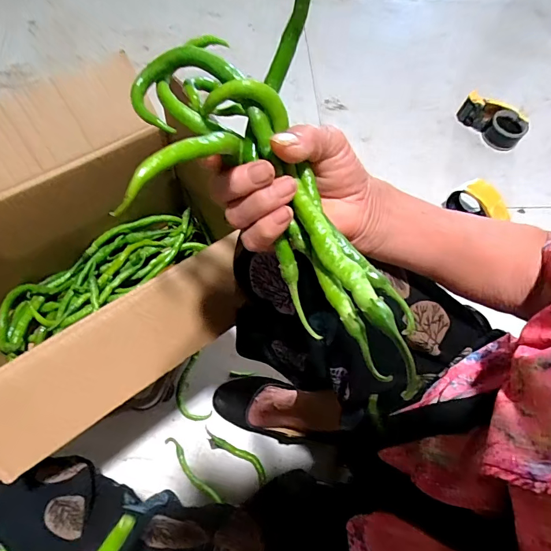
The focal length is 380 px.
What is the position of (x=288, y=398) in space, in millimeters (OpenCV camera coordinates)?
(22, 205, 640)

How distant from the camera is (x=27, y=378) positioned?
1.269ft

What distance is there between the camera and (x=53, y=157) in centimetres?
48.6

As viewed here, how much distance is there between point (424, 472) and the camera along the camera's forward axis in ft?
1.13

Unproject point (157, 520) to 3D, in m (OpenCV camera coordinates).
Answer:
(-0.121, 0.253, 0.396)

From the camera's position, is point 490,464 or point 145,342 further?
point 145,342

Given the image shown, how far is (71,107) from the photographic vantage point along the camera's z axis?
0.49 m

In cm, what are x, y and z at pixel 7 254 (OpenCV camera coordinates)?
(-37.6, -3.0, 54.0)

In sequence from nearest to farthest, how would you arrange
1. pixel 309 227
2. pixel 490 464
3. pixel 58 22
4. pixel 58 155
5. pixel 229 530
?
pixel 309 227
pixel 490 464
pixel 229 530
pixel 58 155
pixel 58 22

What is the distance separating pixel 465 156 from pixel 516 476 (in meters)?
1.12

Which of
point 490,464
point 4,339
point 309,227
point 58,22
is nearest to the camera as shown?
point 309,227

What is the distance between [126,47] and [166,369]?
106.4 centimetres

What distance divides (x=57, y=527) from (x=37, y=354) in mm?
190

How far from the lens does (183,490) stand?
64.1 cm

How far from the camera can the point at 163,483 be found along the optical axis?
2.101 feet

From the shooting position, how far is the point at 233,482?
0.64 metres

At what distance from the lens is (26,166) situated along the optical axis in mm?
476

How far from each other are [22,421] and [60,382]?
4.9 centimetres

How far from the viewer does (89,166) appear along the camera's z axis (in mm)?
495

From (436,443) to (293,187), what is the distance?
0.28 m

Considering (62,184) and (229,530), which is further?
(62,184)

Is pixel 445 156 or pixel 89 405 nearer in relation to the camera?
pixel 89 405

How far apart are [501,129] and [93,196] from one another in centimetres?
122.0
